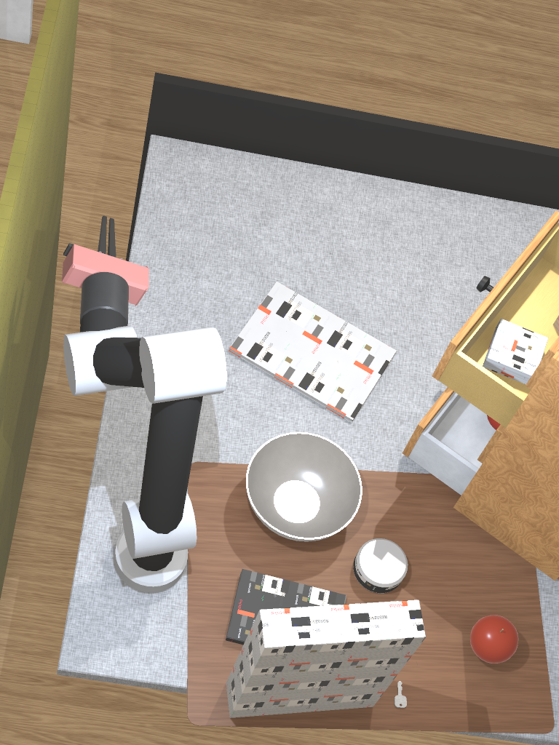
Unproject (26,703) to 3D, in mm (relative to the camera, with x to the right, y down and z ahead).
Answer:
(-535, 700, 3190)

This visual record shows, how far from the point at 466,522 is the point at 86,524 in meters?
0.635

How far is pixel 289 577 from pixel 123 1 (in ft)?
7.465

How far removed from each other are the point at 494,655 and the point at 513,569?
189 millimetres

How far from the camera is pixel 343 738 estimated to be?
3272 millimetres

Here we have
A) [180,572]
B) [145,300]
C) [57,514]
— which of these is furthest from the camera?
[57,514]

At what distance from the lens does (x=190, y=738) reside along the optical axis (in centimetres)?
321.4

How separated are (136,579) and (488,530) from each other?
1.982 feet

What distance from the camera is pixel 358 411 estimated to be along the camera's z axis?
8.566 feet

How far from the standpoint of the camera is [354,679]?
2210 millimetres

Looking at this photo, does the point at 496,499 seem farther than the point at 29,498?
No

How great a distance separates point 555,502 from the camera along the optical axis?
7.725 feet

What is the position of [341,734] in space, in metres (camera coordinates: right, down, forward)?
(0.135, 0.787, 3.276)

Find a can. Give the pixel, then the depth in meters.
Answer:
(380, 565), 2.435 meters

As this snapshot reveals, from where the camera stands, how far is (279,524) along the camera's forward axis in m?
2.466

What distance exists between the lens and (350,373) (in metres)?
2.634

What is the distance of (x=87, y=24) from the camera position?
13.572 ft

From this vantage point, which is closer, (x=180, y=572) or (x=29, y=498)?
(x=180, y=572)
